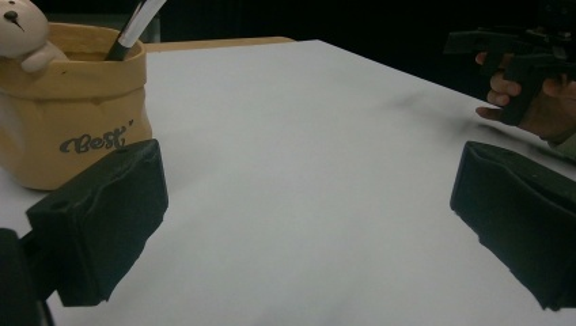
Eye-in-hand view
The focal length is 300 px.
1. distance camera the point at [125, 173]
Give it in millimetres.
68
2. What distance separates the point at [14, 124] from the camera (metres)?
0.147
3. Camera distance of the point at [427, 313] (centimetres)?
15.5
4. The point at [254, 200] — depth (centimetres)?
20.1
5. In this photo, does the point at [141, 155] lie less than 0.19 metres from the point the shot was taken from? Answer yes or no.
yes
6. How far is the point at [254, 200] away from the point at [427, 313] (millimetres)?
120
